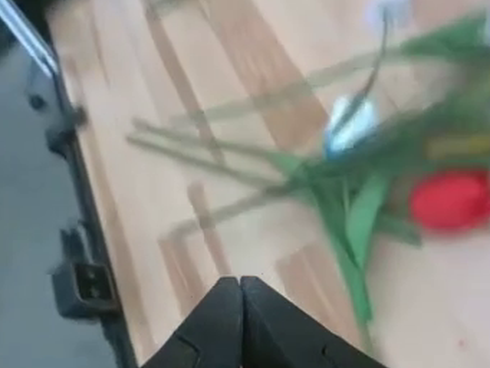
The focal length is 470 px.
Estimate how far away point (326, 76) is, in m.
0.375
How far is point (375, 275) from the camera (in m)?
0.309
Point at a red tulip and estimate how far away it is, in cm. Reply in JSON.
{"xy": [453, 197], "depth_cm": 26.8}
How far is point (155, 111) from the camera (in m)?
0.470
